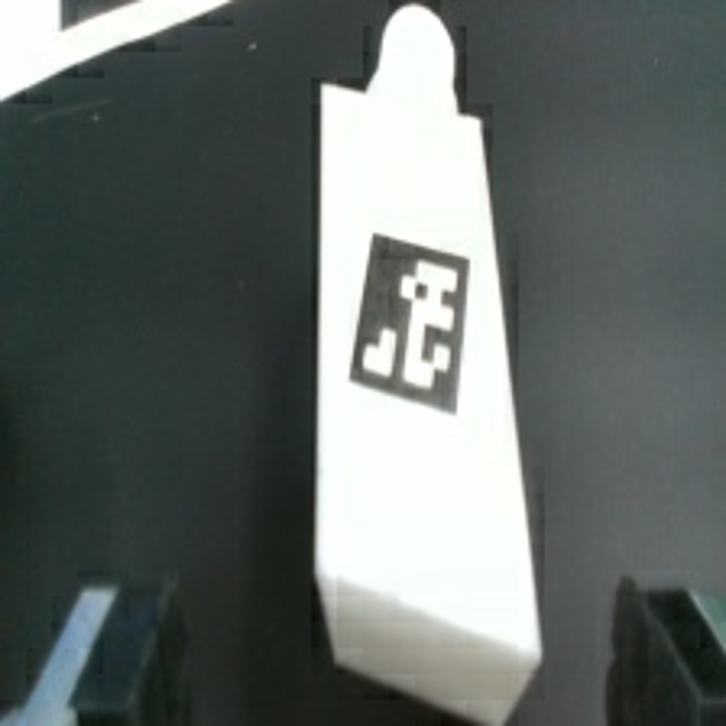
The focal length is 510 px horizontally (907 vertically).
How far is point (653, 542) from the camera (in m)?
0.114
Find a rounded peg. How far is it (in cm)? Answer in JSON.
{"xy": [413, 50], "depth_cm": 13.1}
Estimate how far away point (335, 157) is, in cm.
10.7
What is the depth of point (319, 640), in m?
0.111
